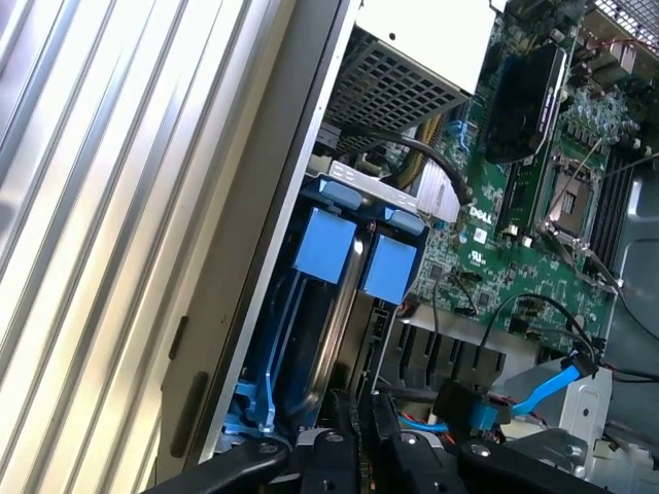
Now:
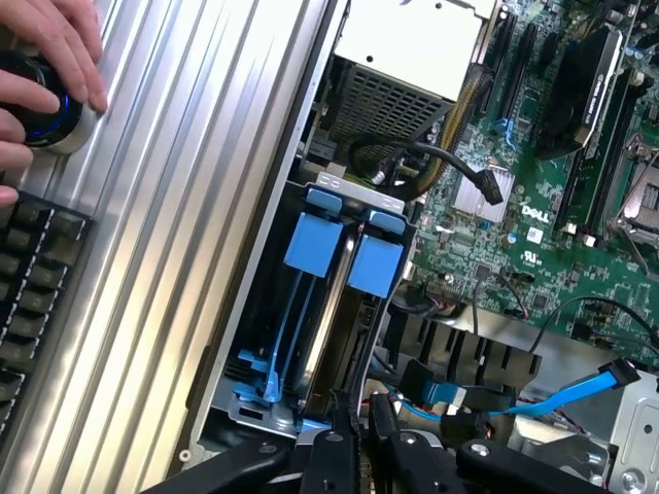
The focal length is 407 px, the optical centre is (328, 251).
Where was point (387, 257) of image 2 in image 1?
[401, 260]
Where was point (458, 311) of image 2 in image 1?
[412, 310]
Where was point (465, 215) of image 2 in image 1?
[423, 215]
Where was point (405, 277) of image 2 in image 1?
hidden
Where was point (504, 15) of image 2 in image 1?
hidden
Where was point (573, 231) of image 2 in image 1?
[515, 232]
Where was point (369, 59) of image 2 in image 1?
[391, 36]
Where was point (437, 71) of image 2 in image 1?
[456, 60]
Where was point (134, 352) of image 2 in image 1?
[42, 378]
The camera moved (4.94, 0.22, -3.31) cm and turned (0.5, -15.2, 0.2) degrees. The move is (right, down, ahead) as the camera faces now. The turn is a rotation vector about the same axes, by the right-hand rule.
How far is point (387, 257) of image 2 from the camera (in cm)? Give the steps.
In image 1: (401, 260)
Lens distortion: small
Without the rotation = (401, 260) rotated by (-0.5, 15.2, -0.2) degrees = (521, 264)
Disparity in x = 521 − 387 = 134 px
Pixels from centre = 521 − 328 = 193 px
Depth = (focal length × move right − pixels from centre × move ahead) / disparity = (407 × 4.94 − 193 × (-3.31)) / 134 = (2010.58 − (-638.83)) / 134 = 2649.41 / 134 = 19.8 cm
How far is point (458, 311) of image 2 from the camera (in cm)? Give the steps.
In image 1: (412, 310)
Lens distortion: small
Without the rotation = (412, 310) rotated by (-0.5, 15.2, -0.2) degrees = (535, 319)
Disparity in x = 535 − 458 = 77 px
Pixels from centre = 535 − 328 = 207 px
Depth = (focal length × move right − pixels from centre × move ahead) / disparity = (407 × 4.94 − 207 × (-3.31)) / 77 = (2010.58 − (-685.17)) / 77 = 2695.75 / 77 = 35.0 cm
